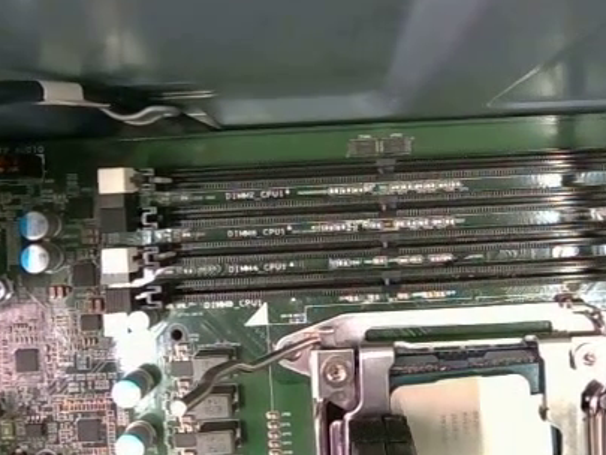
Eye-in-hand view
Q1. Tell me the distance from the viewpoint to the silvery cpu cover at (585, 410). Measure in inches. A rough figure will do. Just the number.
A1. 6

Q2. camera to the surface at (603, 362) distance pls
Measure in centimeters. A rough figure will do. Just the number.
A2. 16

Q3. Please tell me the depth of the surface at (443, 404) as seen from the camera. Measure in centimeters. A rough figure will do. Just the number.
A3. 16

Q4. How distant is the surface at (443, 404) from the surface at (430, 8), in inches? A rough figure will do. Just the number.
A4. 4

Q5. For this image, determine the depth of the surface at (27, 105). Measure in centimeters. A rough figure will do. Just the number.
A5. 12

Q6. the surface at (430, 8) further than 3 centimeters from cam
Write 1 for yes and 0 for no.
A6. 1

